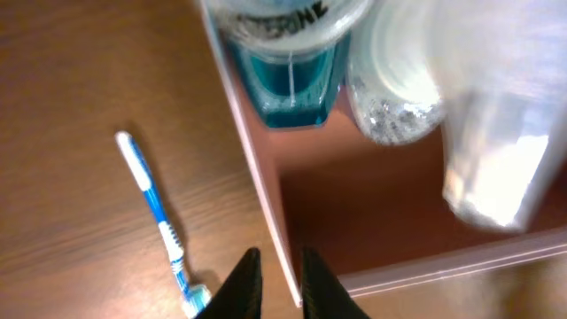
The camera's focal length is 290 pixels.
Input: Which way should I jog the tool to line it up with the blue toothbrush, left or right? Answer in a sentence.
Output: To line up with the blue toothbrush, the gripper must shift left.
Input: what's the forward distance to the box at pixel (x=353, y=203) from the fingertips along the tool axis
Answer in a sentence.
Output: Counting only the direction the gripper points, the box is ahead of the jaw tips by 131 mm.
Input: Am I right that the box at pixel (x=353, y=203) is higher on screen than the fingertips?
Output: Yes.
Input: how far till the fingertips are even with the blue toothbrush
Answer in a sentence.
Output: The approach depth from the fingertips to the blue toothbrush is about 112 mm.
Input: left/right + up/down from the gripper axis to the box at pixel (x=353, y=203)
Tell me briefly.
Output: You'd move 58 mm right and 67 mm down.
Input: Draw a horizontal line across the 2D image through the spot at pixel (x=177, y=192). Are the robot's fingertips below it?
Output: Yes.
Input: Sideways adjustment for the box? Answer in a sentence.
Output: The side offset from the fingertips to the box works out to 58 mm right.
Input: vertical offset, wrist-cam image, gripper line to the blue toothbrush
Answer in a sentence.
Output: In the gripper's frame, the blue toothbrush sits relative to its pointing line, up or down, at 157 mm down.
